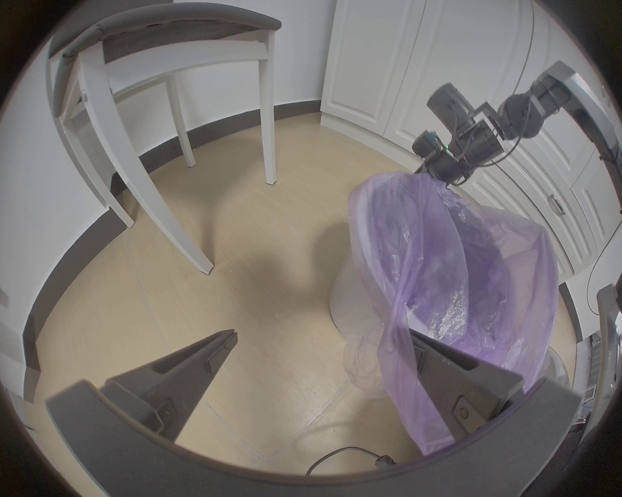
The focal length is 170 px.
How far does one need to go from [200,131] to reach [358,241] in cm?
88.7

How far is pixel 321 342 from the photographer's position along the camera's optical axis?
29.8 cm

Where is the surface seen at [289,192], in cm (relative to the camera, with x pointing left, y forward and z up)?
(6.6, 50.6, 17.7)

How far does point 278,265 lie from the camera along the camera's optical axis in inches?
14.73

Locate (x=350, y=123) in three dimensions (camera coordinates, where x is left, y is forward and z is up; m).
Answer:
(-0.208, 0.740, 0.657)

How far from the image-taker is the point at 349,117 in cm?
70.7

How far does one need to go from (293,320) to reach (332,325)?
0.080 m

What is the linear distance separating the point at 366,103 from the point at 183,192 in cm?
85.4

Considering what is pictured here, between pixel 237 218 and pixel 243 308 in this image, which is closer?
pixel 243 308

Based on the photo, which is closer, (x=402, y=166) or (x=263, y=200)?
(x=263, y=200)

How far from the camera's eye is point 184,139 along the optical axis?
1.468 ft

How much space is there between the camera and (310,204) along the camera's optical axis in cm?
48.4

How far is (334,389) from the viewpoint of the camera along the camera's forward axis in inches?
9.91

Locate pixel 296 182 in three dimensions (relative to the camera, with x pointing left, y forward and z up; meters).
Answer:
(0.046, 0.534, 0.219)

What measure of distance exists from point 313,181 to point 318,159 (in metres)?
0.162

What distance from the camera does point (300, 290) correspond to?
35.0 centimetres

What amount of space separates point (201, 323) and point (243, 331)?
91mm

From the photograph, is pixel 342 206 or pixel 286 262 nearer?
pixel 286 262

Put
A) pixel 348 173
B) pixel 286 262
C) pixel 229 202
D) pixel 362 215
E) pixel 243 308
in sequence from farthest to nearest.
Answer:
1. pixel 348 173
2. pixel 229 202
3. pixel 286 262
4. pixel 243 308
5. pixel 362 215

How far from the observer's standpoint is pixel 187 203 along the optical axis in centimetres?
44.4

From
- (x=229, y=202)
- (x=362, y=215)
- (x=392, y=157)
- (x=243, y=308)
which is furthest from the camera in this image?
(x=392, y=157)

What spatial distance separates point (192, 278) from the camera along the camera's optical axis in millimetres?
331

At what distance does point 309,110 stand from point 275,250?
1.119 metres
